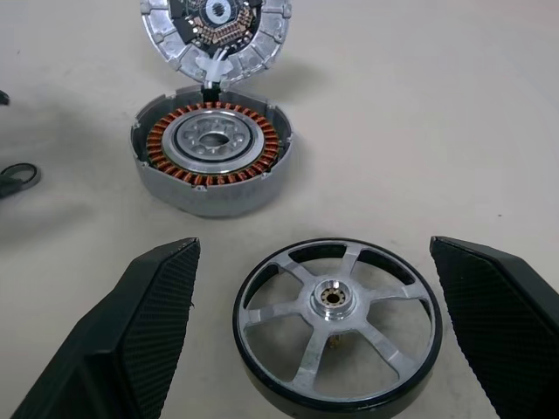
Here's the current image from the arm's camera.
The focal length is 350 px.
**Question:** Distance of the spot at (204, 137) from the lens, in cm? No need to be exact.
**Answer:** 20

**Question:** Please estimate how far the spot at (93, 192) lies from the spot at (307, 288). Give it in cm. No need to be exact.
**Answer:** 14

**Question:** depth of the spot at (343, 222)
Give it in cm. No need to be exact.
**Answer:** 20

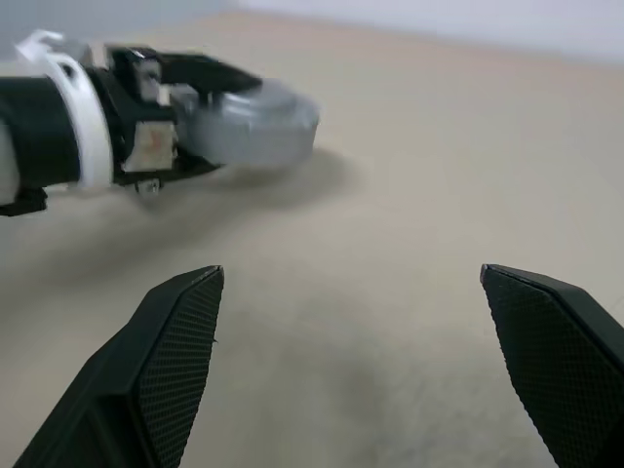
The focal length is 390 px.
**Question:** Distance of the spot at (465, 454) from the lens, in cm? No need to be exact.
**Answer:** 14

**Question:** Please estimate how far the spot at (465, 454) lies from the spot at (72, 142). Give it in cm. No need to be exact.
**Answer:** 21

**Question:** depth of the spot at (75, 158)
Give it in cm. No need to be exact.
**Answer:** 18

